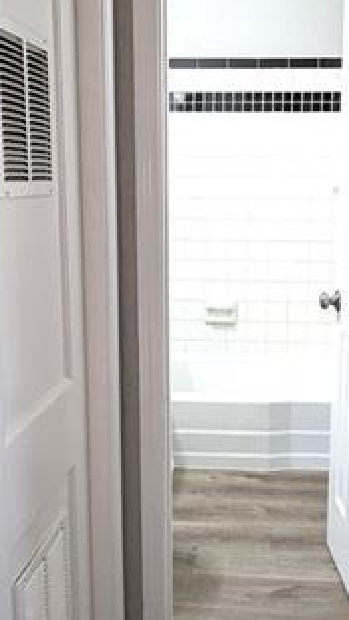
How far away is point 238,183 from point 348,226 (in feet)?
4.85

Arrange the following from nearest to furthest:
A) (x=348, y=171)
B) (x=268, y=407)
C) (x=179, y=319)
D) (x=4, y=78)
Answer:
(x=4, y=78) < (x=348, y=171) < (x=268, y=407) < (x=179, y=319)

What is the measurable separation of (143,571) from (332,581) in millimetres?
762

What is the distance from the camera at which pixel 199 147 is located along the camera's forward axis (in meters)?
3.54

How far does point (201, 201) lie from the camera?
358cm

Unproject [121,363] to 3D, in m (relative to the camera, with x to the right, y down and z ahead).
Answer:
(-0.13, 0.13, 1.72)

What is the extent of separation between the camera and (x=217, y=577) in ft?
7.42

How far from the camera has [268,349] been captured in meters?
3.66

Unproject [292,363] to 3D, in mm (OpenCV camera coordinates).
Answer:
(653, 292, 3655)

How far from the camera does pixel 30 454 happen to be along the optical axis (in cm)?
129

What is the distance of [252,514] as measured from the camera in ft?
8.79

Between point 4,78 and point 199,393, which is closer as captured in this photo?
point 4,78

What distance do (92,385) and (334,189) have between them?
7.48 ft

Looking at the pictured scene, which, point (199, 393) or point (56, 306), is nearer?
point (56, 306)

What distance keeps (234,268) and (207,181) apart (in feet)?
1.60

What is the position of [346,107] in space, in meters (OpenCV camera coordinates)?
(0.57, -0.67, 2.20)

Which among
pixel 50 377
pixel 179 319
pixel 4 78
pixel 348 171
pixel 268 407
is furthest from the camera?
pixel 179 319

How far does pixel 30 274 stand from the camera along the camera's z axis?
129 cm

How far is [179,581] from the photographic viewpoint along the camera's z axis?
7.38 ft

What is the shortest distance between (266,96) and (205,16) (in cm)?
50

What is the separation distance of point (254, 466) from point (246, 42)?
2.11m

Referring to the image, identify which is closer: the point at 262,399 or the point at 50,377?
the point at 50,377

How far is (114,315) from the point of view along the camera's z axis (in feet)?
5.30
